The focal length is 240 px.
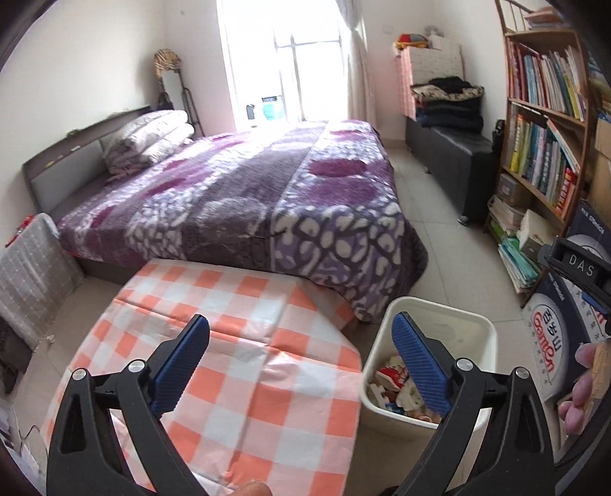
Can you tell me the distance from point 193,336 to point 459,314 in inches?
16.86

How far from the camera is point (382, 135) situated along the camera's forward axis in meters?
2.040

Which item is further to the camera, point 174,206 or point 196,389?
point 174,206

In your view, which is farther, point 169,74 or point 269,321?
point 169,74

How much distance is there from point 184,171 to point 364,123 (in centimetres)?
120.4

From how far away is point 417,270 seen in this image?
0.487 meters

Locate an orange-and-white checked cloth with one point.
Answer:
(244, 366)

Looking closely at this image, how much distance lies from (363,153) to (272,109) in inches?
78.14

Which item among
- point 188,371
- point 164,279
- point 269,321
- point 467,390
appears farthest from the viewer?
point 164,279

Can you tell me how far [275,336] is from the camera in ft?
1.211

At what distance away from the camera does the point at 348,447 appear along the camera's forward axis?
21.9 cm

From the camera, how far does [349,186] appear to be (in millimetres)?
572

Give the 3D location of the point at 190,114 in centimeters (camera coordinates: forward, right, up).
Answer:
(217.2, -127.7, 160.3)

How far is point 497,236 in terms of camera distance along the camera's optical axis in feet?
2.570

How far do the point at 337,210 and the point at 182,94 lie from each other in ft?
8.897

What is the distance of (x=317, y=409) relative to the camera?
0.269 meters

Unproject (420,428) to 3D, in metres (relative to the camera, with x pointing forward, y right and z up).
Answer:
(0.249, 0.183, -0.269)

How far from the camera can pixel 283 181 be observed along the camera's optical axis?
0.647 m

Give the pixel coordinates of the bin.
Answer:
(481,336)

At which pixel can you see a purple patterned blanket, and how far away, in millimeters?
[248,198], 582 millimeters

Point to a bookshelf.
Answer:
[542,134]
